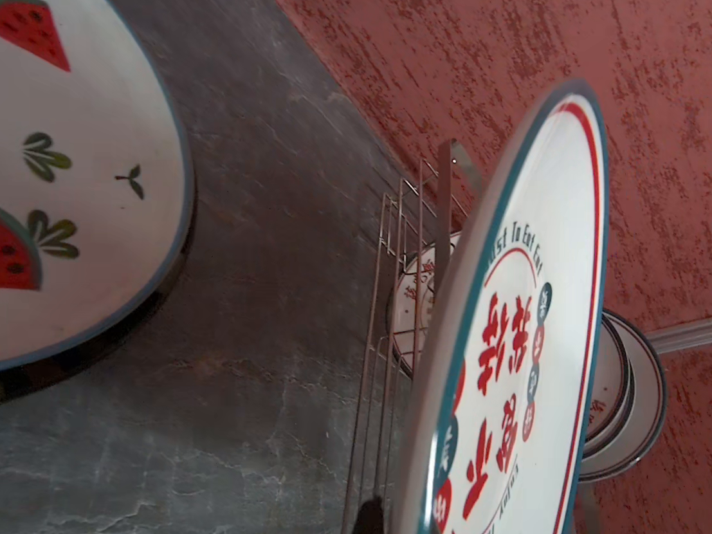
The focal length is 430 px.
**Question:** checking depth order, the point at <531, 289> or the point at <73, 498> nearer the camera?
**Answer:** the point at <531, 289>

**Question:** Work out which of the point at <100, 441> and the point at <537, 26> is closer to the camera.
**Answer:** the point at <100, 441>

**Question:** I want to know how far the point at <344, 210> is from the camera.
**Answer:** approx. 432 millimetres

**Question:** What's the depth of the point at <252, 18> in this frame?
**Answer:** approx. 412 millimetres

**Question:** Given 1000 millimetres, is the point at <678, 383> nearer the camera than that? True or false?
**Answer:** true

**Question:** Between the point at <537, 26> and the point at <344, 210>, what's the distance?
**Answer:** approx. 272 millimetres

